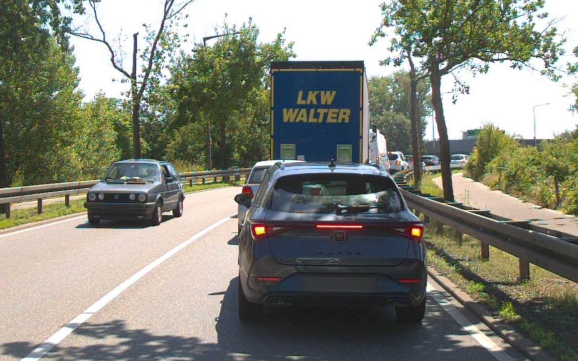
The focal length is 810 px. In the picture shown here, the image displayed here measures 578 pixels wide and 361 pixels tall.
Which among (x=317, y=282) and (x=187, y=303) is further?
(x=187, y=303)

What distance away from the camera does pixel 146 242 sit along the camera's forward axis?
571 inches

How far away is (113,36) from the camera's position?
30889 millimetres

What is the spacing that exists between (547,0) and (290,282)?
15.8 m

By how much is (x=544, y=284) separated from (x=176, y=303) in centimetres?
406

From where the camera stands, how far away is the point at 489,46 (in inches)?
697

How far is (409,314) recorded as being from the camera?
7532 millimetres

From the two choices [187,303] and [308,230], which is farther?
[187,303]

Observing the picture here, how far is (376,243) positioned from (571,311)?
198cm

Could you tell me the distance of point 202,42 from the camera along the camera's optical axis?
43268mm

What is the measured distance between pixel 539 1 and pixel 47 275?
13922mm

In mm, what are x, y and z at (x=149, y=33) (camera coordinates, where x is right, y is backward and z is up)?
(-5355, -30783, 5376)

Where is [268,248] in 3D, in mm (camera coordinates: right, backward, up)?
(-173, -6771, -539)

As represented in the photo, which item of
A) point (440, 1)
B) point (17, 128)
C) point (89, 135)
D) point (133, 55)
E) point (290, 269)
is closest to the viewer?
point (290, 269)

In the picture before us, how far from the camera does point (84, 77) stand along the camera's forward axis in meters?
35.9

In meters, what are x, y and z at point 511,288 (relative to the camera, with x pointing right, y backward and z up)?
(2.36, -8.76, -1.09)

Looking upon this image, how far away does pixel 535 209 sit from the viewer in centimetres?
2056

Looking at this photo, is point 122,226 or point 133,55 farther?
point 133,55

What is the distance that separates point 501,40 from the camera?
17562 millimetres

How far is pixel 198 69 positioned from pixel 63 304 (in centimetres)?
3391

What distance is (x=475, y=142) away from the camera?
133ft

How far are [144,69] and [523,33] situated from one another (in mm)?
16267

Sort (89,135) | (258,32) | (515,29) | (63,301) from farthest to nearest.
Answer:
(258,32) > (89,135) > (515,29) > (63,301)
